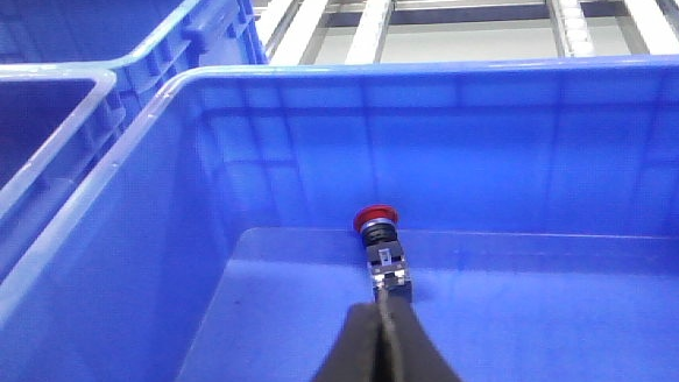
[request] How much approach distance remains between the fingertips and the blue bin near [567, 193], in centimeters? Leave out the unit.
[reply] 33.0
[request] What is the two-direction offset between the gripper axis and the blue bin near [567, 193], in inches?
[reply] 6.0 to the right, then 3.7 down
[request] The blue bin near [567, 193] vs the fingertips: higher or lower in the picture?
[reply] higher
